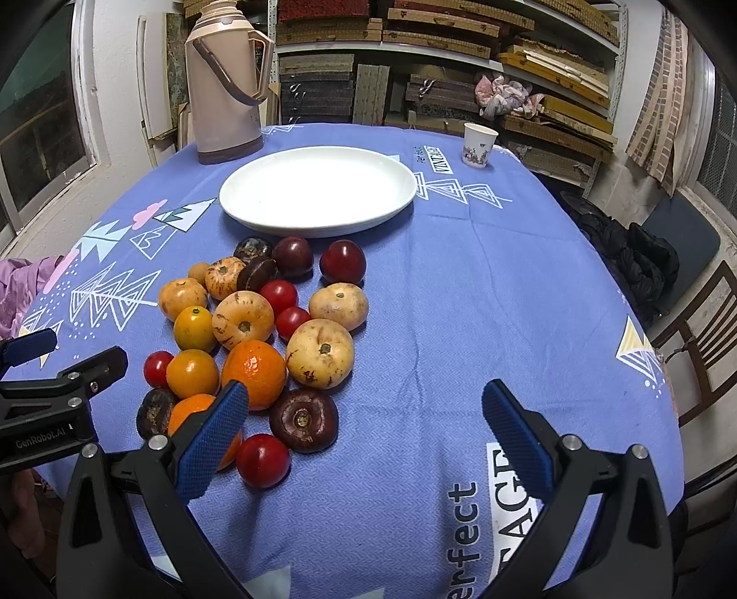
In this picture, how far from the camera is the surface at (586, 266) in m? Number only.
Answer:
0.305
How far does the surface at (586, 266) sit from the surface at (293, 397) in m? Number only.
Answer:
0.398
For my depth test, please say which of the surface at (357, 105) and the surface at (149, 432) is the farther object.
Answer:
surface at (357, 105)
What distance separates the surface at (293, 397) from the camera in m? Number only.
Answer:
0.163
